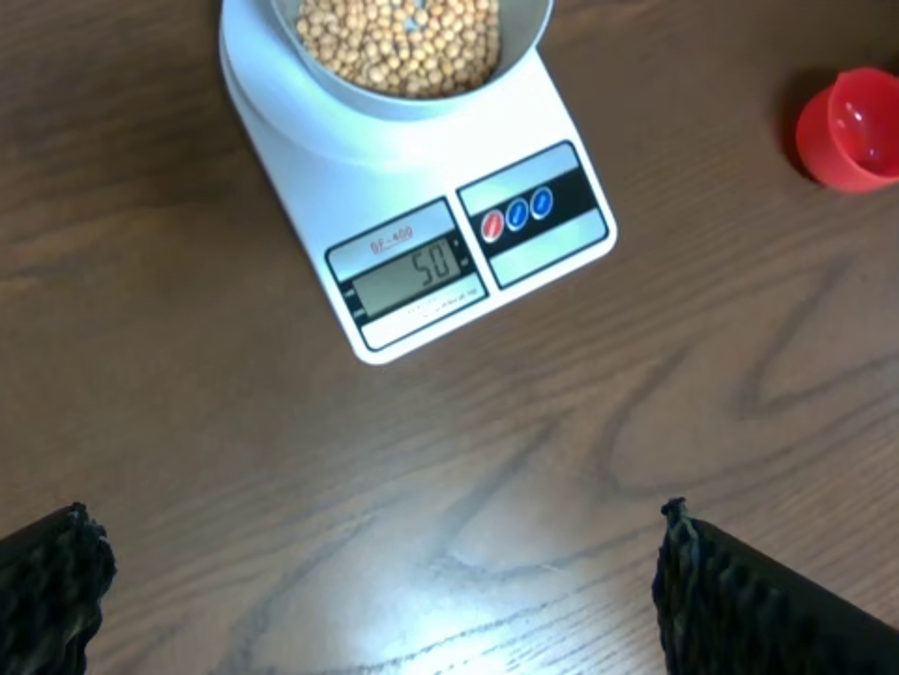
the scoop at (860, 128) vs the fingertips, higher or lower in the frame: higher
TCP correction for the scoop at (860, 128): 265 mm to the right; 28 mm up
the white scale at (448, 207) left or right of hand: right
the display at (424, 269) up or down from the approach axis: down
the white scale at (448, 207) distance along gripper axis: 230 mm
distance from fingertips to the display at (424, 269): 218 mm
